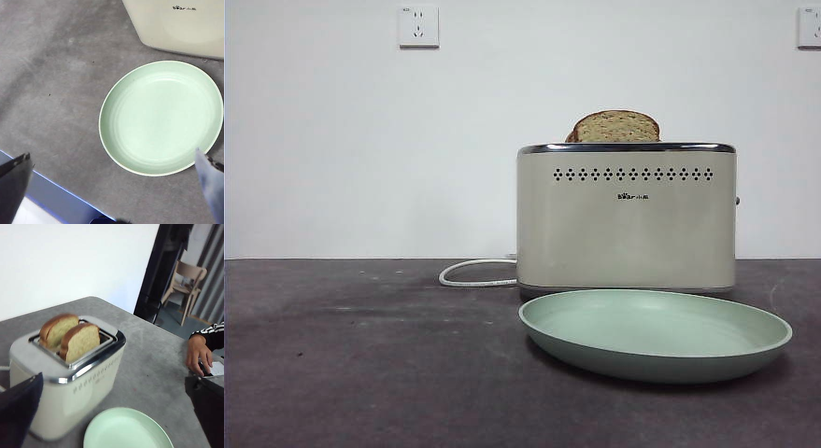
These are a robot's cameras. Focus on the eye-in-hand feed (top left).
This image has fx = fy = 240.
* **the plate seen at x=161, y=117 breadth:** 19.4 cm
* **the plate seen at x=161, y=117 depth (from camera):** 38.7 cm
